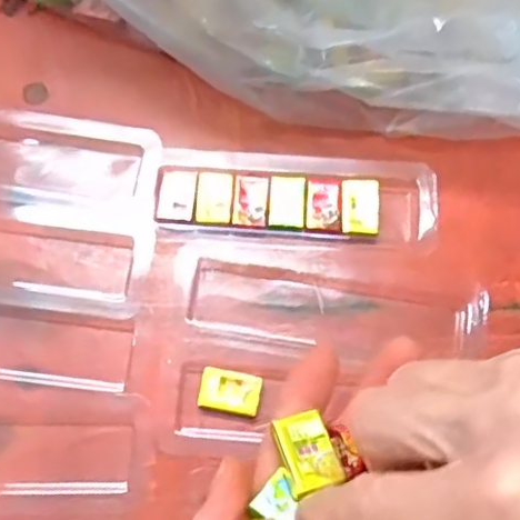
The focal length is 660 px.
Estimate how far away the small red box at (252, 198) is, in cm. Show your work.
Opposite edges: (250, 175), (250, 227)
Real size ≈ 2.4 cm
Apparent size = 227 − 175 = 52 px
Depth = focal length × real size ÷ apparent size = 660 × 2.4 ÷ 52 = 30.5 cm
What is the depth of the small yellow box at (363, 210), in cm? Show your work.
Opposite edges: (360, 179), (360, 234)
Real size ≈ 2.6 cm
Apparent size = 234 − 179 = 55 px
Depth = focal length × real size ÷ apparent size = 660 × 2.6 ÷ 55 = 31.2 cm
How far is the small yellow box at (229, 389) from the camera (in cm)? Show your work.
Opposite edges: (199, 385), (260, 398)
Real size ≈ 2.6 cm
Apparent size = √((260 − 199)² + (398 − 385)²) = 62 px
Depth = focal length × real size ÷ apparent size = 660 × 2.6 ÷ 62 = 27.7 cm
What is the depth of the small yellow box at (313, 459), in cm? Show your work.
Opposite edges: (294, 413), (322, 489)
Real size ≈ 2.6 cm
Apparent size = √((322 − 294)² + (489 − 413)²) = 81 px
Depth = focal length × real size ÷ apparent size = 660 × 2.6 ÷ 81 = 21.2 cm
